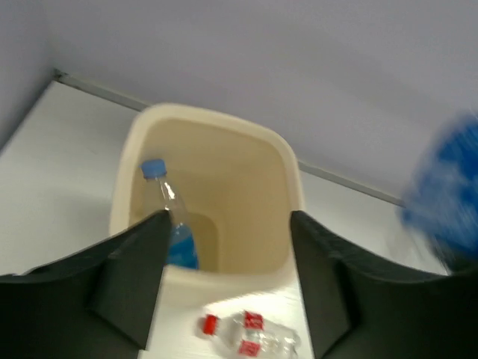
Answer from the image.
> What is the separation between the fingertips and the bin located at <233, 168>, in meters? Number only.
0.29
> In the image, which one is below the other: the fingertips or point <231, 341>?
Point <231, 341>.
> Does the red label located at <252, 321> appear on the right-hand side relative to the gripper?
Yes.
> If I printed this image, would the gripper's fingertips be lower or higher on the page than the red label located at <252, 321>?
Higher.
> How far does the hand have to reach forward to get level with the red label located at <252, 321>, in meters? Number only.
0.04
